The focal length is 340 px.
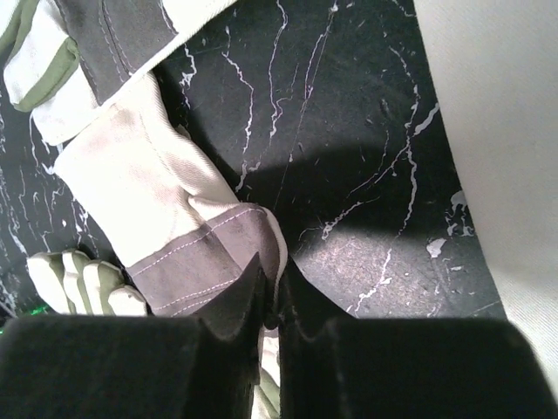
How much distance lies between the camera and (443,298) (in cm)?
14.0

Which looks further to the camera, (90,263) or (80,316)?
(90,263)

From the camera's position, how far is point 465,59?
3.86 inches

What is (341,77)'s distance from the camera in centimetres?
12.6

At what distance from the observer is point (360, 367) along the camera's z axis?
3.0 centimetres

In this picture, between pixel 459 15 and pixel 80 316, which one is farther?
pixel 459 15

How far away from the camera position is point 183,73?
162 millimetres

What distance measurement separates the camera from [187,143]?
17.0 cm

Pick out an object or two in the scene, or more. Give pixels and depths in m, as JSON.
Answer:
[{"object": "basket", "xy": [497, 131], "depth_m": 0.101}, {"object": "glove", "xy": [166, 209], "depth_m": 0.183}]

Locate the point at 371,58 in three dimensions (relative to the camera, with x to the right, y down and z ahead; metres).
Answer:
(0.032, -0.054, 0.118)

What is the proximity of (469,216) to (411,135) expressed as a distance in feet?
0.117

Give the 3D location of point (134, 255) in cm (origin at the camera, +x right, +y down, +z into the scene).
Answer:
(-9.1, 2.6, 21.3)

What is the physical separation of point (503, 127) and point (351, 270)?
0.084m

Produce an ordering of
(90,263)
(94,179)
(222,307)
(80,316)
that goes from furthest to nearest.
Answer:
(90,263)
(94,179)
(222,307)
(80,316)

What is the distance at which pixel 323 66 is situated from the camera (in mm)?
128

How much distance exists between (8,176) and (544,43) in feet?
1.266

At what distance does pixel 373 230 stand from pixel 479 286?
45mm

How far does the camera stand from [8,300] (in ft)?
1.533
